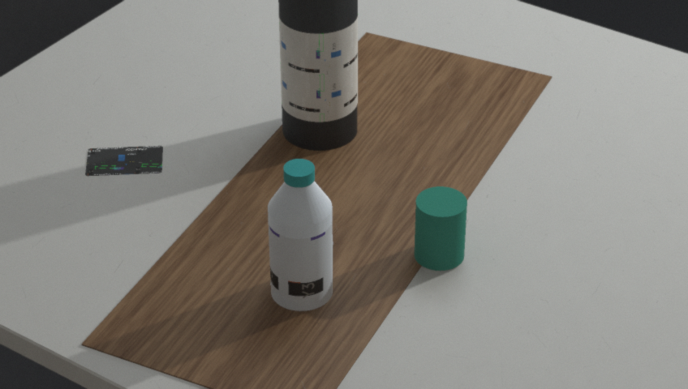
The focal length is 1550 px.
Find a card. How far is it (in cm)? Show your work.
Position in the image: (124, 160)
Endpoints: (87, 162), (162, 159)
Size in pixels = √((162 − 87)² + (162 − 159)²) = 75 px
Real size ≈ 8.4 cm
Depth = focal length × real size ÷ size in pixels = 1550 × 8.4 ÷ 75 = 173.6 cm
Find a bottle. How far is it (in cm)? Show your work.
Position in the image: (300, 240)
Endpoints: (268, 235), (332, 235)
Size in pixels = 332 − 268 = 64 px
Real size ≈ 6.2 cm
Depth = focal length × real size ÷ size in pixels = 1550 × 6.2 ÷ 64 = 150.2 cm
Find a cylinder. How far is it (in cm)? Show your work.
Position in the image: (440, 228)
Endpoints: (439, 270), (441, 186)
Size in pixels = √((441 − 439)² + (270 − 186)²) = 84 px
Real size ≈ 8.6 cm
Depth = focal length × real size ÷ size in pixels = 1550 × 8.6 ÷ 84 = 158.7 cm
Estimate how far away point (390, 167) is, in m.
1.755
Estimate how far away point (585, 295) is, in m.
1.576
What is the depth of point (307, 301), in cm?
154.8
